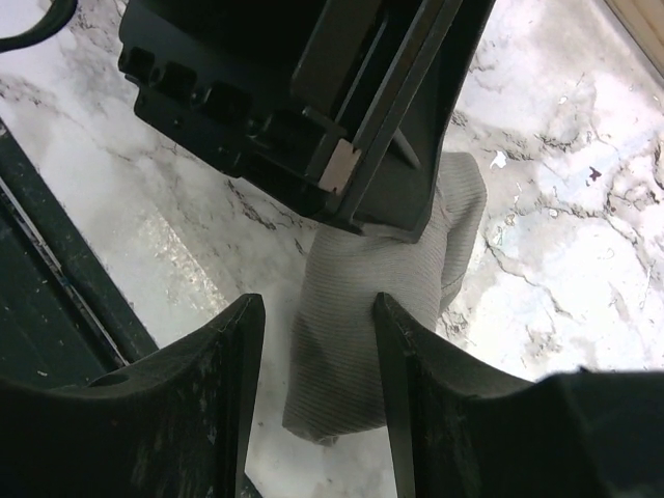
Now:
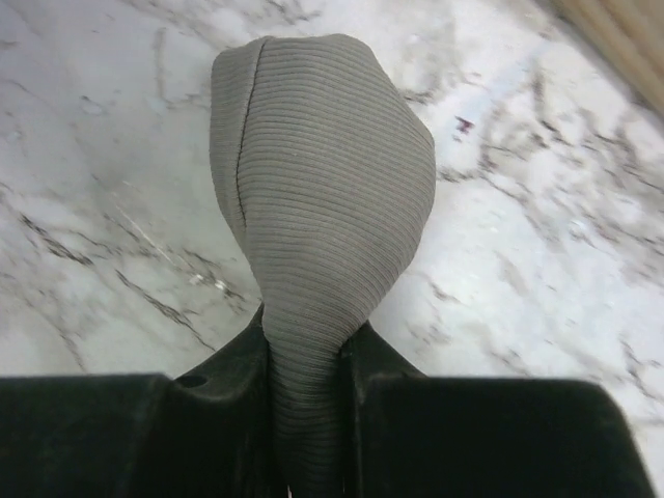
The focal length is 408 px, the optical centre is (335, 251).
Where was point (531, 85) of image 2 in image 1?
[653, 152]
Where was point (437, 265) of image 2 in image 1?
[559, 283]
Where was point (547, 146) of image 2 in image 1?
[658, 203]
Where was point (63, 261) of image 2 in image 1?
[252, 223]
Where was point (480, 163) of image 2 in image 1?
[604, 206]
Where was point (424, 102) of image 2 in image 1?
[565, 150]
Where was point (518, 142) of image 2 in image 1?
[636, 195]
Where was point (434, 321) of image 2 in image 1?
[550, 330]
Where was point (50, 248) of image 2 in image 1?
[244, 210]
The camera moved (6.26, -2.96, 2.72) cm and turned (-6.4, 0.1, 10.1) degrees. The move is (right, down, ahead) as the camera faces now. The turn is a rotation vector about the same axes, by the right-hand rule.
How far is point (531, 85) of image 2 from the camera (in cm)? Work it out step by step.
Match in image 1: (653, 152)
Lens distortion: small
Without the rotation = (653, 152) rotated by (6.4, -0.1, -10.1) degrees = (638, 45)
Shift in x = 638 - 531 = 107 px
Pixels from centre = 638 - 335 = 303 px
Depth = (focal length · move right - pixels from centre · move ahead) / shift = (408 · 6.26 - 303 · 2.72) / 107 = (2554.08 - 824.16) / 107 = 1729.92 / 107 = 16.2 cm
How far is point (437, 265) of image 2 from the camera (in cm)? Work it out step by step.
Match in image 1: (559, 283)
Lens distortion: small
Without the rotation = (559, 283) rotated by (6.4, -0.1, -10.1) degrees = (557, 198)
Shift in x = 557 - 437 = 120 px
Pixels from centre = 557 - 335 = 222 px
Depth = (focal length · move right - pixels from centre · move ahead) / shift = (408 · 6.26 - 222 · 2.72) / 120 = (2554.08 - 603.84) / 120 = 1950.24 / 120 = 16.3 cm
